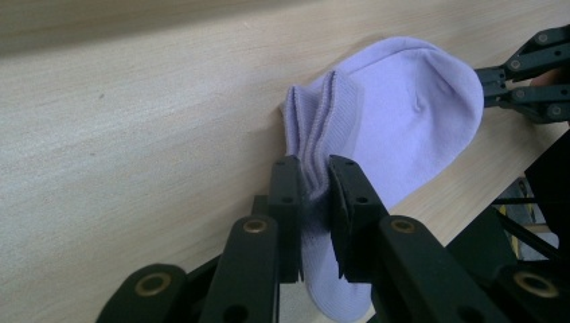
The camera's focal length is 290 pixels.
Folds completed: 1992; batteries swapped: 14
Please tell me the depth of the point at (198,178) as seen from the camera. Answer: Approximately 0.135 m.
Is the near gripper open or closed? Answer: Mostly closed, pinching the fabric.
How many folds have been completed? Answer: 1992 folds have been completed.
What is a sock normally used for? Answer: It is worn on the foot to keep it warm and comfortable.
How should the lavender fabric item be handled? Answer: Pinch it gently and avoid pulling hard so the knit doesn't stretch or snag.
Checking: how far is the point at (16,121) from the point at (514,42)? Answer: Approximately 0.391 m.
